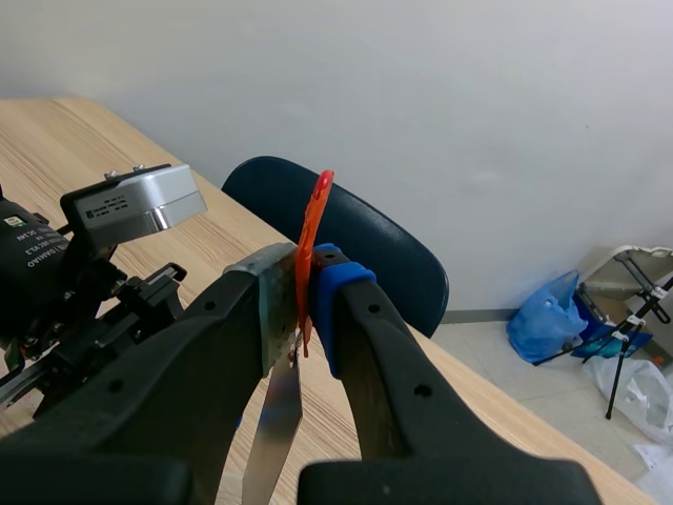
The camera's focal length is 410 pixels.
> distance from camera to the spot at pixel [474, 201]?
4.4 feet or so.
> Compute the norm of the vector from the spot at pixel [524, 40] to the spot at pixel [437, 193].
approx 1.5 feet
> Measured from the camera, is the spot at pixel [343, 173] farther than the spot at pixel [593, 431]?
nope
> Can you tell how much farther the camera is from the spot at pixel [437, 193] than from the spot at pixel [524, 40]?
By about 0.9 feet.
